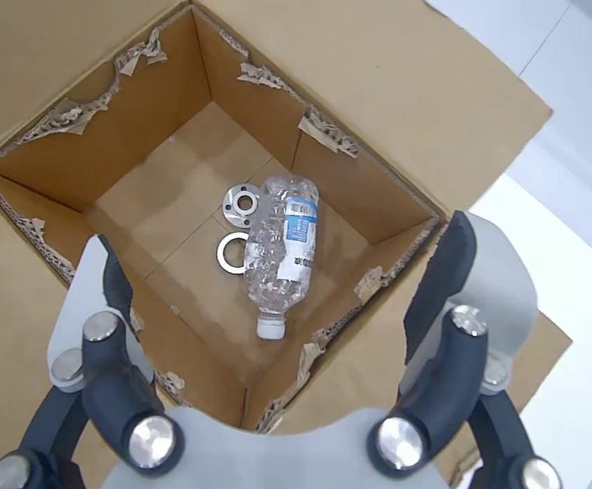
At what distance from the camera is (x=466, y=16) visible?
1.215m

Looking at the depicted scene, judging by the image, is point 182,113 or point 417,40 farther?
point 182,113

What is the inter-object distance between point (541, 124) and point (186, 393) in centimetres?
34.8

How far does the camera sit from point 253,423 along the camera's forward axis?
27.8 cm

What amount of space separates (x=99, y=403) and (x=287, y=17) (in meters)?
0.297

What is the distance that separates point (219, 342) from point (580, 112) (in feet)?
5.118

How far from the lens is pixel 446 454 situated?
0.244 metres

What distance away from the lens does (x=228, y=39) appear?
27.8 centimetres

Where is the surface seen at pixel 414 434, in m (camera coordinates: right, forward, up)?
(0.020, 0.060, -0.032)

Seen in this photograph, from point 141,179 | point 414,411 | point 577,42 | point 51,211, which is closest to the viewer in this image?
point 414,411

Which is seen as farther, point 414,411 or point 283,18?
point 283,18

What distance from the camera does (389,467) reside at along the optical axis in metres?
0.059

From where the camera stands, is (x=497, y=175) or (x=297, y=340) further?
(x=297, y=340)

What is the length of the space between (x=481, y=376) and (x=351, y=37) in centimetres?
27.1

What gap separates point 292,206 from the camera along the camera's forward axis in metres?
0.359

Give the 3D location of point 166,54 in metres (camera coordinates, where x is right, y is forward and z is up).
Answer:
(-0.126, 0.298, 0.179)

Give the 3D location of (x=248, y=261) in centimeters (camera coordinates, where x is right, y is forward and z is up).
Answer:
(-5.5, 37.9, -2.3)

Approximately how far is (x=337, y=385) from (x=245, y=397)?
0.515 ft

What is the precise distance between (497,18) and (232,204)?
1.498 metres

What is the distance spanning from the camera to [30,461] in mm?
68

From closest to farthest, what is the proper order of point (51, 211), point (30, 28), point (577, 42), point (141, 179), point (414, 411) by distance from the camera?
point (414, 411) < point (30, 28) < point (51, 211) < point (141, 179) < point (577, 42)

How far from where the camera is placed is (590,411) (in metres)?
0.425

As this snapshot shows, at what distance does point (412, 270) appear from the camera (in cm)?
26.0
